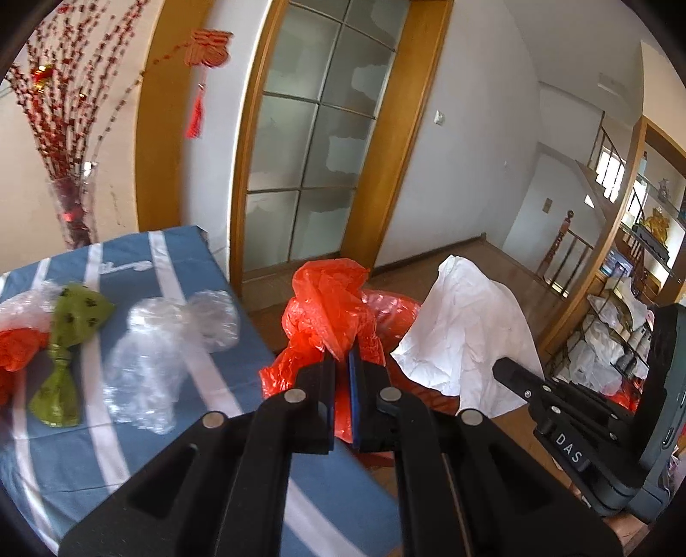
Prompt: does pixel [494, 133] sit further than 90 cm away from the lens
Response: yep

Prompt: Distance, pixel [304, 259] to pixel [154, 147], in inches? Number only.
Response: 51.1

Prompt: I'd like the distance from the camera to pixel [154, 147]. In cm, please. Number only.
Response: 57.3

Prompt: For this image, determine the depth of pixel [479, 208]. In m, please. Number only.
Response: 2.775

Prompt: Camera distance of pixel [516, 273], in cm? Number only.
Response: 298.1

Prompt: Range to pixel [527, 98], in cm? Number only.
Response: 214.4

